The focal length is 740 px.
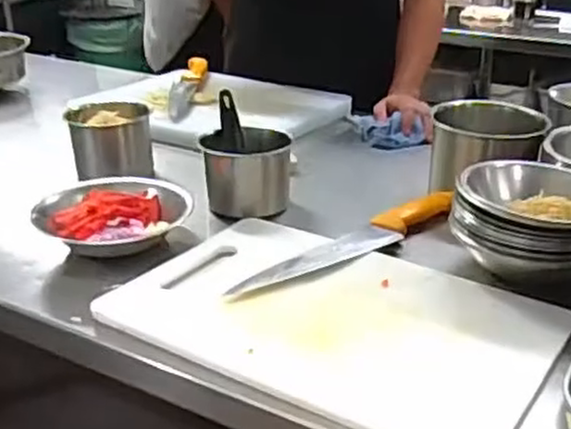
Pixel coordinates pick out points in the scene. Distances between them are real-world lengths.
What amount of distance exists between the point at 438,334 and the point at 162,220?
366 mm

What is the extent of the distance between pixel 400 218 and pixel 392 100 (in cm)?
43.3

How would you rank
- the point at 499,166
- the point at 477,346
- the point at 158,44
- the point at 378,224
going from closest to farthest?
the point at 477,346, the point at 499,166, the point at 378,224, the point at 158,44

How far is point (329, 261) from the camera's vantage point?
0.793 metres

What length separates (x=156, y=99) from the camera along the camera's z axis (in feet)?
4.209

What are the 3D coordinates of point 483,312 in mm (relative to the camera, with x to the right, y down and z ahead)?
(194, 96, 702)

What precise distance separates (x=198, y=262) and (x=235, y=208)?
0.454ft

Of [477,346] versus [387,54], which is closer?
[477,346]

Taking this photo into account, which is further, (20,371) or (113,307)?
(20,371)

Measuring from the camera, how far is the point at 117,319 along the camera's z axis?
0.701 meters

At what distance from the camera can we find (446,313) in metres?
0.708

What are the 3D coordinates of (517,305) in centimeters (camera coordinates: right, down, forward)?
(22.9, 8.9, 70.4)

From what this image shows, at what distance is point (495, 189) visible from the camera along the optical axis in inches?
30.79

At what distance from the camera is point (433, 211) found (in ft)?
2.882

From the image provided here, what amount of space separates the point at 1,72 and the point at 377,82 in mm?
707

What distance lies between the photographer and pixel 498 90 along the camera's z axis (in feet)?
7.373

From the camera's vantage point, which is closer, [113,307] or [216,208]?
[113,307]

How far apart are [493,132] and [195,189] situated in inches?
16.55

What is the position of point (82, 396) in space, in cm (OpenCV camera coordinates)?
(-29.6, 26.9, 110.3)

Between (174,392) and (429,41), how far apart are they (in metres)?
0.944

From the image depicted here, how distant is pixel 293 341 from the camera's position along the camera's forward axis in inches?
26.89

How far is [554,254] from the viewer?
72.5 centimetres

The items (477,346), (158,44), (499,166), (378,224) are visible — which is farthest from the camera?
(158,44)
